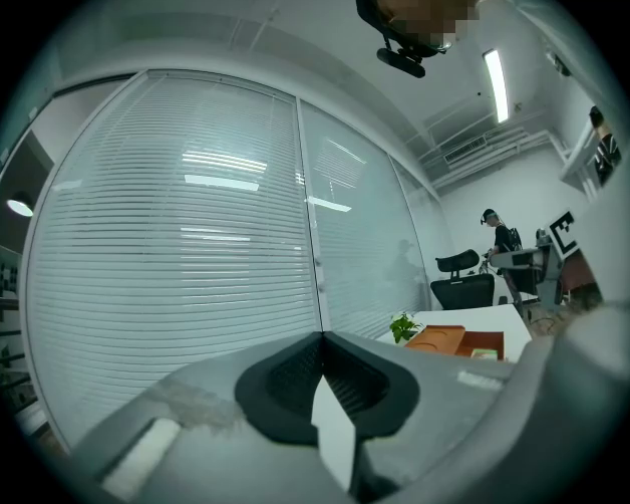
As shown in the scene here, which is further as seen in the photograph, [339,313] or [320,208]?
[320,208]

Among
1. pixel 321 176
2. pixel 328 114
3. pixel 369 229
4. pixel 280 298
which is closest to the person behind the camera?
pixel 280 298

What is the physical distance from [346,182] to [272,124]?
51.5cm

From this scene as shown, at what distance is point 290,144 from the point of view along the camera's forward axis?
0.670 meters

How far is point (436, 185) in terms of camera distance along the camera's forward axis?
2180 mm

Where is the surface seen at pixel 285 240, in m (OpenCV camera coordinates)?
(-0.105, -0.041, 0.527)

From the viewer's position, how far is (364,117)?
1331 millimetres

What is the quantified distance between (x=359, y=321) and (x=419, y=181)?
2139mm

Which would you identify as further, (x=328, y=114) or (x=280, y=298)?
(x=328, y=114)

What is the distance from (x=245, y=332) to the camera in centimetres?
38.0

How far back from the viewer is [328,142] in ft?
2.728

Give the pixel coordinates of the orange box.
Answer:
(459, 339)

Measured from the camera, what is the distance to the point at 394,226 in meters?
0.955

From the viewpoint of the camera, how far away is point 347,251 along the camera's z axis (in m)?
0.662

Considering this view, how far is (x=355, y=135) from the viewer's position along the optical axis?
1070mm

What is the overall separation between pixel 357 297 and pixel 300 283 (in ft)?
0.901

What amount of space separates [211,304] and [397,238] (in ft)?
3.433

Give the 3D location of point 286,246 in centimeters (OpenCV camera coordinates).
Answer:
(-10.0, -1.9, 52.4)
